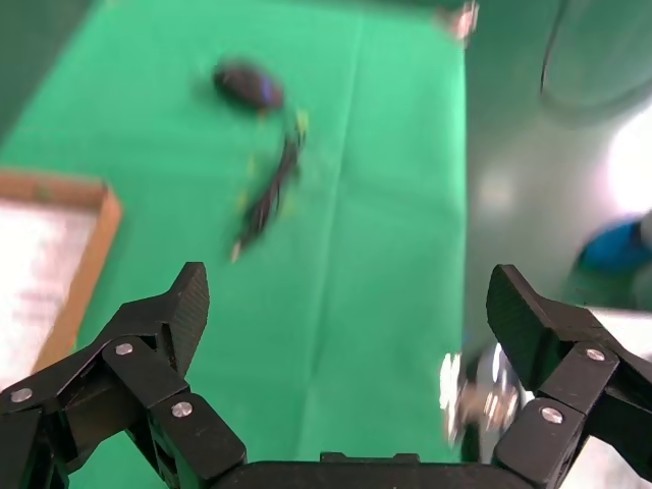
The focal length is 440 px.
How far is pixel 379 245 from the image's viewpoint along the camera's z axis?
50.7cm

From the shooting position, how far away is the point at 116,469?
383mm

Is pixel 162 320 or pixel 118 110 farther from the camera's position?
pixel 118 110

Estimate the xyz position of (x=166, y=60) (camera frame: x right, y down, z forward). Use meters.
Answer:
(-0.227, -0.262, 0.631)

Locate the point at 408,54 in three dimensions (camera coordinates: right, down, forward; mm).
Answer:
(124, -287, 672)

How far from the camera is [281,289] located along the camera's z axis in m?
0.47

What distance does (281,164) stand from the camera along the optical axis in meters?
0.55

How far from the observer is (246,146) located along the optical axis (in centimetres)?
56.2

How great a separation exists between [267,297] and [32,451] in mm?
390

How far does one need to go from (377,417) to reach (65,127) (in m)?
0.51

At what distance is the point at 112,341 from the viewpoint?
107 millimetres

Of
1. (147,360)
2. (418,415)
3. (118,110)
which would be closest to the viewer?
(147,360)

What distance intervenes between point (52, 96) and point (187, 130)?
194 millimetres

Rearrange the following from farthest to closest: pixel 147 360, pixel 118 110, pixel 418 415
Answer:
pixel 118 110 > pixel 418 415 > pixel 147 360

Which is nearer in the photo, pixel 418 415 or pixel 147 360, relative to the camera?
pixel 147 360

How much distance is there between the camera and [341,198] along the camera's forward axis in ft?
1.75

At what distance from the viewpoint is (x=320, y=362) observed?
439 millimetres

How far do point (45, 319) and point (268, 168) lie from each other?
29.0cm

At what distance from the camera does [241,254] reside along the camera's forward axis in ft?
1.61

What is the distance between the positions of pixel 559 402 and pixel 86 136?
1.993 ft

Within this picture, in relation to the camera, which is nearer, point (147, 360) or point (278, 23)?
point (147, 360)

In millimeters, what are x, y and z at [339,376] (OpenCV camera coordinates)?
(13, 130, 434)

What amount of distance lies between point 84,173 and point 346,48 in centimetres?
40.7
